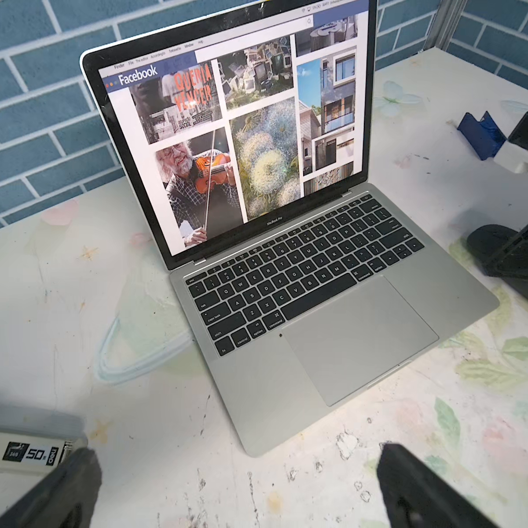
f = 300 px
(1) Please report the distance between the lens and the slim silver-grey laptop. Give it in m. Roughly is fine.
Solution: 0.34
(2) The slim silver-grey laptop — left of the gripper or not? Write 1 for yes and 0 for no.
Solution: 0
